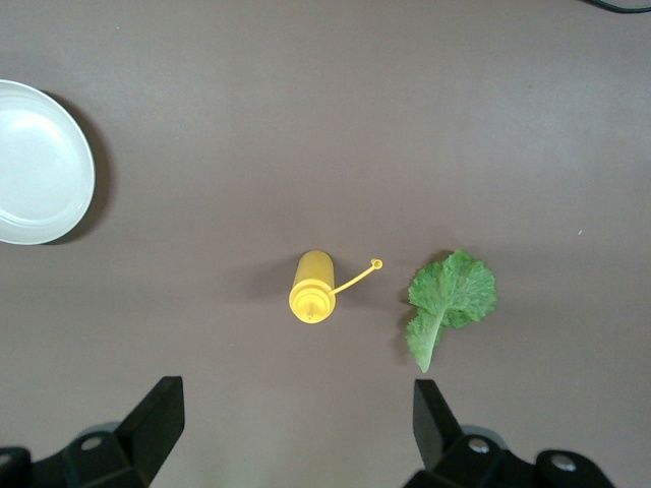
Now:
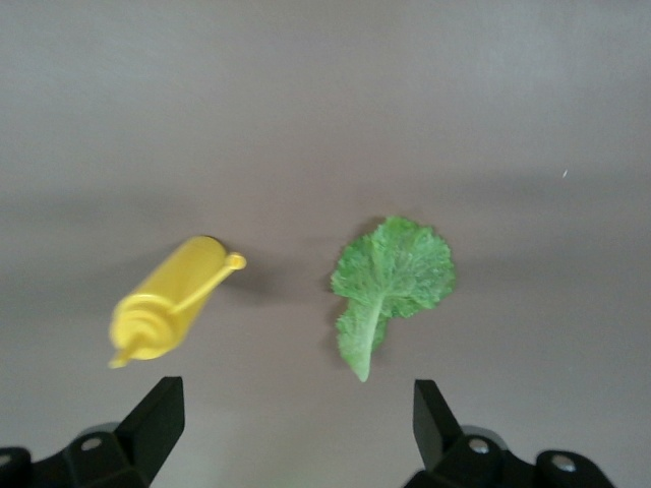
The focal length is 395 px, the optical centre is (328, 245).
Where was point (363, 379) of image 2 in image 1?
[424, 371]
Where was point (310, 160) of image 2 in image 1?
[404, 204]
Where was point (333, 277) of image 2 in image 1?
[409, 290]
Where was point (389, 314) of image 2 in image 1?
[446, 323]
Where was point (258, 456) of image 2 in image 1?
[325, 435]
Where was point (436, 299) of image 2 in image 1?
[483, 314]
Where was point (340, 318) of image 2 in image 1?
[411, 322]
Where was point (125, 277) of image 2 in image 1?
[254, 275]
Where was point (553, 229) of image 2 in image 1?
[570, 271]
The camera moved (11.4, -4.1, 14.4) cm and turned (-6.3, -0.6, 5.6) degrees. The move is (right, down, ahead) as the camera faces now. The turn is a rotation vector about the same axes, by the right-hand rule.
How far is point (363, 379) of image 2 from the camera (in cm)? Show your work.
Match in image 1: (424, 371)
Lens distortion: small
Corrected for the turn = (424, 371) rotated by (6.3, 0.6, -5.6) degrees = (435, 315)
Parallax in x = 435 − 363 = 72 px
Pixels from centre = 435 − 328 = 107 px
Depth = (focal length × move right − pixels from centre × move ahead) / parallax = (395 × 11.4 − 107 × 14.4) / 72 = (4503 − 1540.8) / 72 = 2962.2 / 72 = 41.1 cm
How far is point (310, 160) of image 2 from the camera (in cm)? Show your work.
Match in image 1: (404, 204)
Lens distortion: small
Corrected for the turn = (404, 204) rotated by (6.3, 0.6, -5.6) degrees = (403, 152)
Parallax in x = 403 − 310 = 93 px
Pixels from centre = 403 − 328 = 75 px
Depth = (focal length × move right − pixels from centre × move ahead) / parallax = (395 × 11.4 − 75 × 14.4) / 93 = (4503 − 1080) / 93 = 3423 / 93 = 36.8 cm
